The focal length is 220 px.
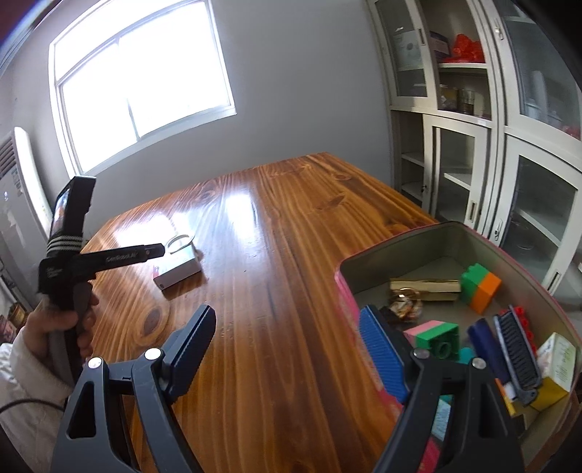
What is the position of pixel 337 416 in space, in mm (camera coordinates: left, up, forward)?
(-40, -131, 137)

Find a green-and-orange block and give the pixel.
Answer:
[480, 287]

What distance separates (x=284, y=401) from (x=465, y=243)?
0.852 feet

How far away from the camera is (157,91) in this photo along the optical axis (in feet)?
3.188

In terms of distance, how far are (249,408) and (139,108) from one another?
64.19 inches

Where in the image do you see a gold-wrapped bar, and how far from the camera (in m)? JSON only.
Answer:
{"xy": [424, 285], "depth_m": 0.193}

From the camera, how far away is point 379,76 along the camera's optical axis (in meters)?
1.026

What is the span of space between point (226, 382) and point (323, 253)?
0.206m

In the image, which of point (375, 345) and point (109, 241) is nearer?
point (375, 345)

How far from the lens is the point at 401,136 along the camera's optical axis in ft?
4.047

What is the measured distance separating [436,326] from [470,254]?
5.27 inches

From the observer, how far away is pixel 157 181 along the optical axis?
121.8cm

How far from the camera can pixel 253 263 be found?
1.037ft

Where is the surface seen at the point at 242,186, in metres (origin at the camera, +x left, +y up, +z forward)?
(0.127, 0.181, 0.620)

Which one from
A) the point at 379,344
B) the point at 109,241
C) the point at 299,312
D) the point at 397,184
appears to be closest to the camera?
the point at 379,344

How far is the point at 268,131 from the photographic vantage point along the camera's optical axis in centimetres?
118.0

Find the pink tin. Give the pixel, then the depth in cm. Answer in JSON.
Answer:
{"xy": [473, 233], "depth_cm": 19.2}

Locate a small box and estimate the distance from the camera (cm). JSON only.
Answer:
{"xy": [178, 271], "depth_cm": 30.4}

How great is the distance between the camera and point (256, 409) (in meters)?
0.152

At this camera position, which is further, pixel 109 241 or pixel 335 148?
pixel 335 148

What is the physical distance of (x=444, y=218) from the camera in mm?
1077
